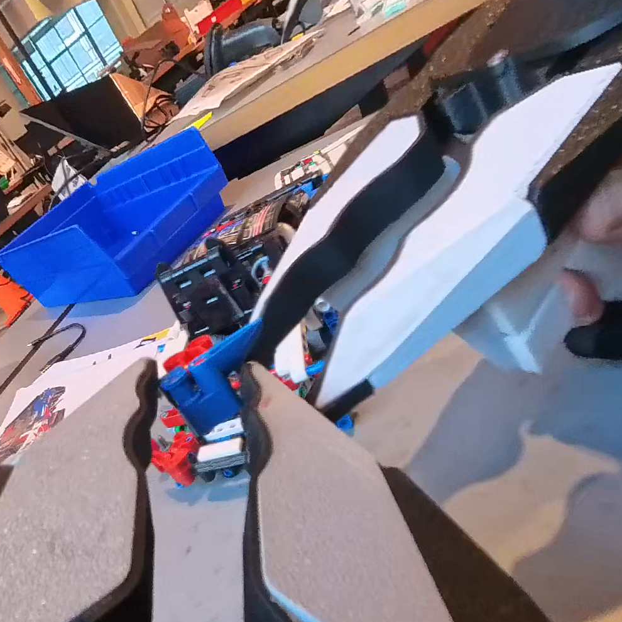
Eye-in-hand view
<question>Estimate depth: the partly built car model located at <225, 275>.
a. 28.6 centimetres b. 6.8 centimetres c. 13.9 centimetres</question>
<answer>a</answer>
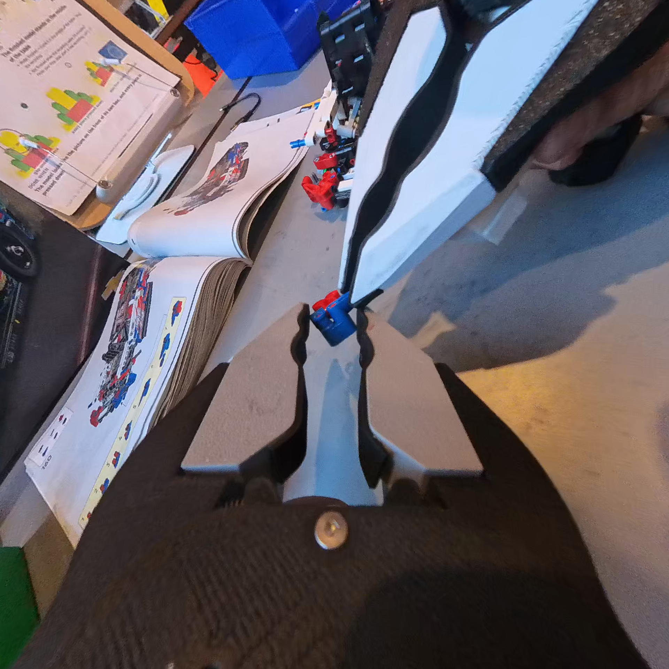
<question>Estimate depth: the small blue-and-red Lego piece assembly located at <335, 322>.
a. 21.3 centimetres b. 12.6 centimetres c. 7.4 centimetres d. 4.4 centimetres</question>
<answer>b</answer>
